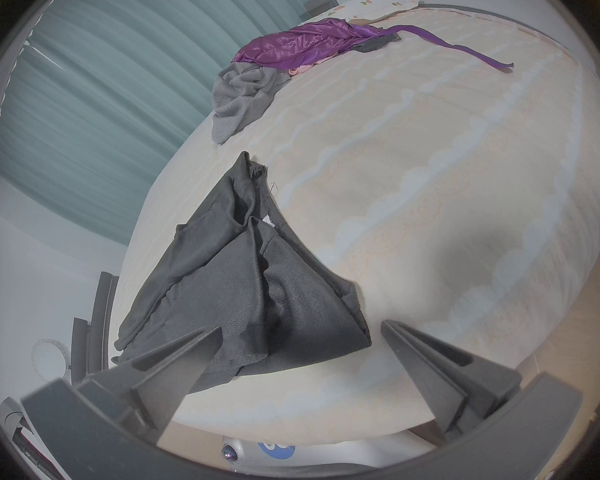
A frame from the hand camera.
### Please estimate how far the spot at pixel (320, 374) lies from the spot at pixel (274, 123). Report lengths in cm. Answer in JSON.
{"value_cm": 30.9}

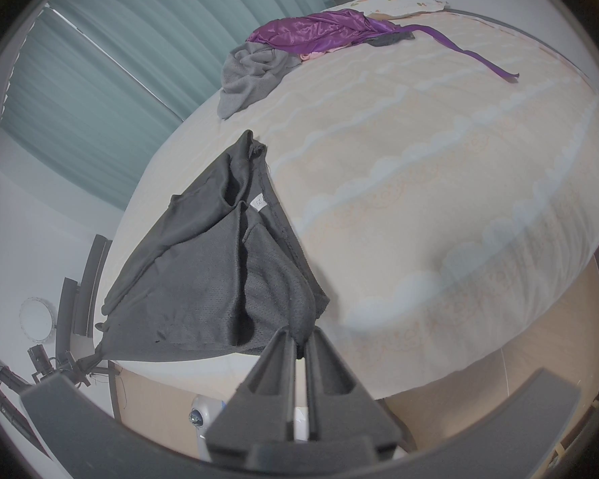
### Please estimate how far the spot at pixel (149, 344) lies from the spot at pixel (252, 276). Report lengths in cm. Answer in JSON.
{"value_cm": 16.7}

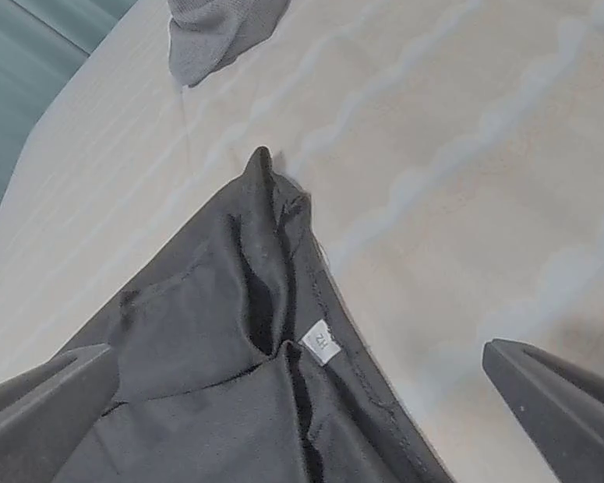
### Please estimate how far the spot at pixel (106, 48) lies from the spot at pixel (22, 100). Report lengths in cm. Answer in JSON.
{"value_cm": 92.2}

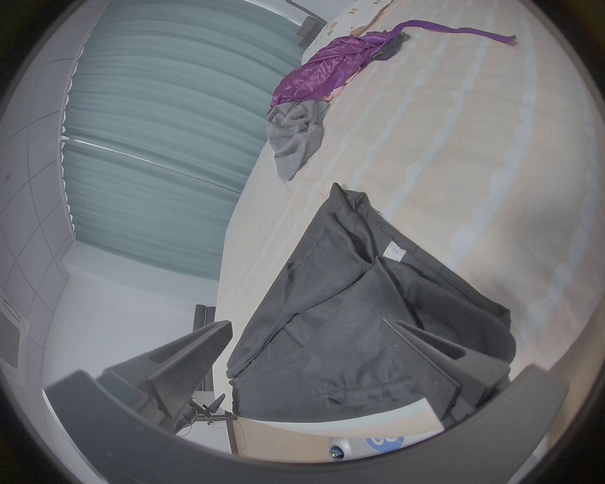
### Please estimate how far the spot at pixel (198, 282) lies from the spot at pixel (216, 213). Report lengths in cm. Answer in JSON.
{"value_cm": 130.7}

